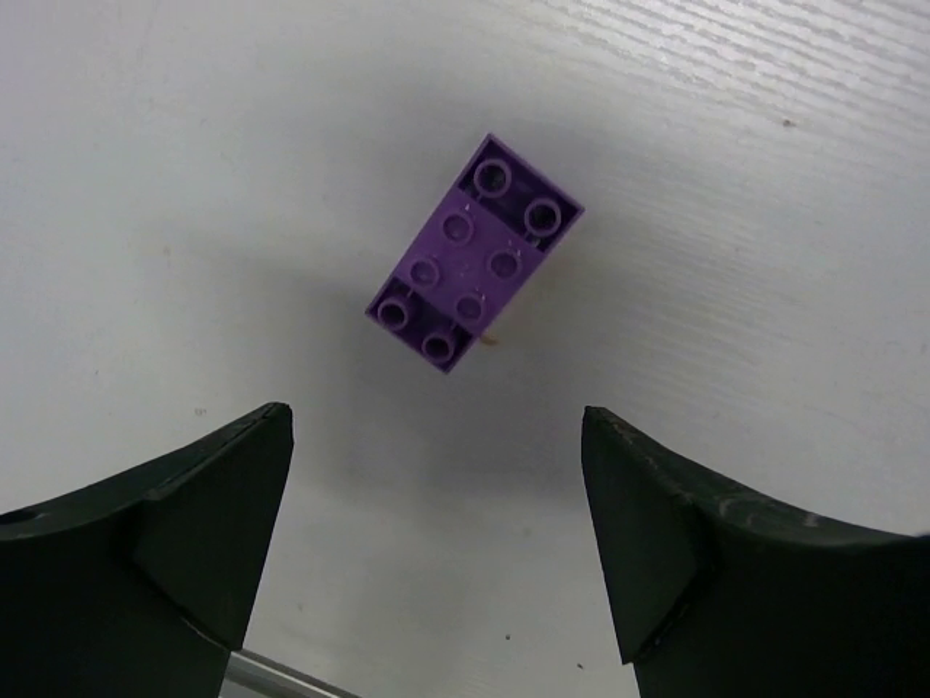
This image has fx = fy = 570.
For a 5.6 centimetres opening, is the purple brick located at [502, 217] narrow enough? Yes.
